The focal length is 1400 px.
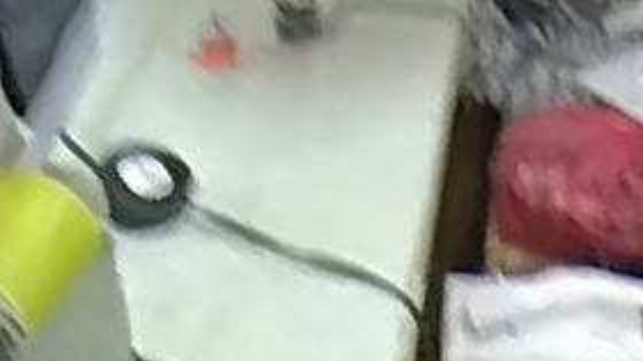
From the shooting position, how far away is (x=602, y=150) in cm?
113.8

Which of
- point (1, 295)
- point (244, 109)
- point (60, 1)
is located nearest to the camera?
point (1, 295)

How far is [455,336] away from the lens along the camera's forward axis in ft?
3.200

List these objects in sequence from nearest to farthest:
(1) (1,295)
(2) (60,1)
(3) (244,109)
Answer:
(1) (1,295), (2) (60,1), (3) (244,109)

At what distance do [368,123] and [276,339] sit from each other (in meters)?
0.252

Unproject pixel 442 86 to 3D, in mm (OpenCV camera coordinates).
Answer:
(81, -64, 945)

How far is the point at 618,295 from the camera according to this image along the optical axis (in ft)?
3.188

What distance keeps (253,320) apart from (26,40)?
0.262 metres

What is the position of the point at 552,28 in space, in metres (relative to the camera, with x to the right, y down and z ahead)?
(0.210, -0.138, 1.266)

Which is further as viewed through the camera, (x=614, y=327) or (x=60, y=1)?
(x=614, y=327)

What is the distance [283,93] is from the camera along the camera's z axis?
92.5 cm

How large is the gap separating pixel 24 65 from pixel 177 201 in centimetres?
29.0

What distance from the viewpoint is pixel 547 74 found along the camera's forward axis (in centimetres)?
126.5

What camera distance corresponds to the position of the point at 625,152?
1.115 meters

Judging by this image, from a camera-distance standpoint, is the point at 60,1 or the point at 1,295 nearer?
the point at 1,295

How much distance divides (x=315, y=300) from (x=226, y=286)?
0.158 ft

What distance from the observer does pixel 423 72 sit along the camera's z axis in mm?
949

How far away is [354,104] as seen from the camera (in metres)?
0.933

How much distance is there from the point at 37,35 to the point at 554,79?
2.693 feet

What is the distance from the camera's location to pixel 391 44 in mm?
958

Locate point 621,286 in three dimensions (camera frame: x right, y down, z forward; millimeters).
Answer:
(210, 75, 974)

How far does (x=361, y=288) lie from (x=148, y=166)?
140 millimetres
